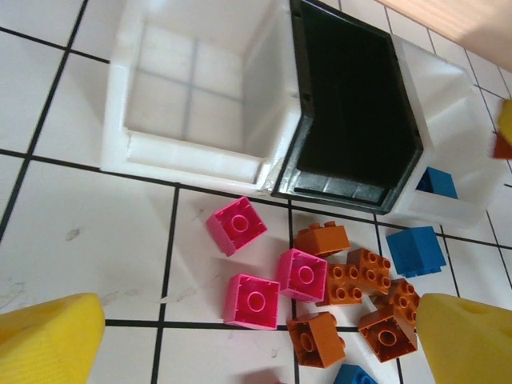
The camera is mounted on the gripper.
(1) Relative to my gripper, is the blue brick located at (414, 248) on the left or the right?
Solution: For the blue brick located at (414, 248), it's right.
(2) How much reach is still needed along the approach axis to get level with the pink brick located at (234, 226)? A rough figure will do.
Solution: 128 mm in the pointing direction.
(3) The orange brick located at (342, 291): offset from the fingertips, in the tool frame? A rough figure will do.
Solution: Move the gripper 66 mm to the right, 104 mm down and 117 mm forward.
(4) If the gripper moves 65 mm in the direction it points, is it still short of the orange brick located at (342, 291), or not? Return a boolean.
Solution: true
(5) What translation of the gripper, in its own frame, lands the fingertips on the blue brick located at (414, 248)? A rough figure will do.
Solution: The hand-frame displacement from the fingertips to the blue brick located at (414, 248) is 144 mm to the right, 100 mm down and 168 mm forward.
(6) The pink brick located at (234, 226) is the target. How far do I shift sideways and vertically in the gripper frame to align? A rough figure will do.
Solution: In the gripper's own frame, pointing the fingers straight at the pink brick located at (234, 226) calls for a shift of 17 mm to the left and 52 mm down.
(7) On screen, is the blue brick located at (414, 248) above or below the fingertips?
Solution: The blue brick located at (414, 248) appears above the fingertips in the camera image.
